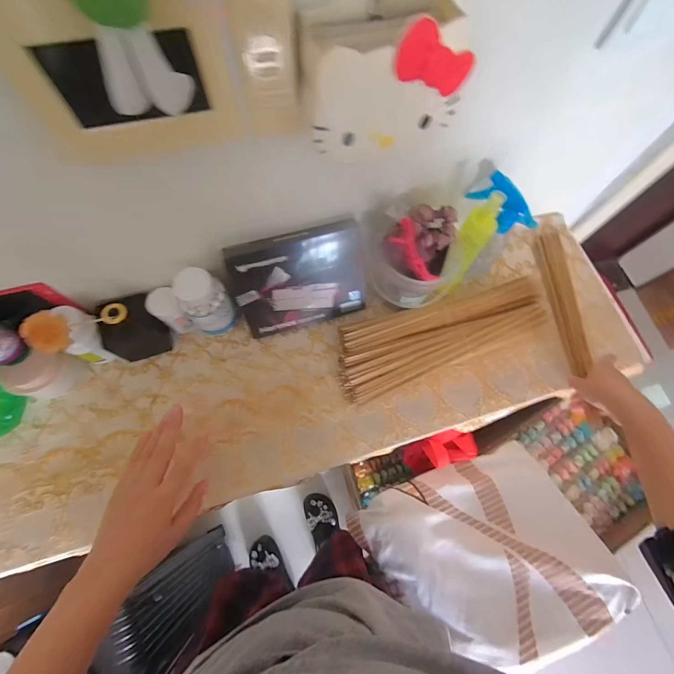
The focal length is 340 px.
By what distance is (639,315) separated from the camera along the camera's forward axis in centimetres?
182.5

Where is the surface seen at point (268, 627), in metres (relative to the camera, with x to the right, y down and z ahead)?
(-0.077, 0.329, 0.382)

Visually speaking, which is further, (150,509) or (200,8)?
(150,509)

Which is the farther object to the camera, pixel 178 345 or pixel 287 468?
pixel 178 345

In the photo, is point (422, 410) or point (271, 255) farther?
point (422, 410)

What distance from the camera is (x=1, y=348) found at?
1.462 feet

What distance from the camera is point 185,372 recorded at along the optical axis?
54.8cm

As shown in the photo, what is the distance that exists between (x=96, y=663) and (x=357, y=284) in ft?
2.568

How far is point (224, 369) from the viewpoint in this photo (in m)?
0.547

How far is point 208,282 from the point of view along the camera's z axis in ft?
1.541

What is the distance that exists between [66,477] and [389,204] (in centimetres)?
60.8

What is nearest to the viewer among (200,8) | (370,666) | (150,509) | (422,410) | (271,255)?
(200,8)

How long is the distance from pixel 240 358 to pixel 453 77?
0.451 metres

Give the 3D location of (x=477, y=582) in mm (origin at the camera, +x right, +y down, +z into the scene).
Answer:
(247, 432, 594)

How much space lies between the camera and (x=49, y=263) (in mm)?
477

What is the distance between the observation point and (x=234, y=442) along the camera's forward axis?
50.8 cm

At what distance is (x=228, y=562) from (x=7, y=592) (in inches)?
24.24

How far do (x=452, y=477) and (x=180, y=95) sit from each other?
0.706 m

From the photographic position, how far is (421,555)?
0.616m

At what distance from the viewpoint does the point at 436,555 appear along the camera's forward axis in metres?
0.611

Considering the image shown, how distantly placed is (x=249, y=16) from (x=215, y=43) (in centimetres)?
2.9

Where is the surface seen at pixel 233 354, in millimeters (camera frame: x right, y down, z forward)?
(-170, 29, 557)

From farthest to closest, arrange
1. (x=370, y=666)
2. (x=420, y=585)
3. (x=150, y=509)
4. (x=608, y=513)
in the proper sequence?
(x=608, y=513), (x=420, y=585), (x=150, y=509), (x=370, y=666)
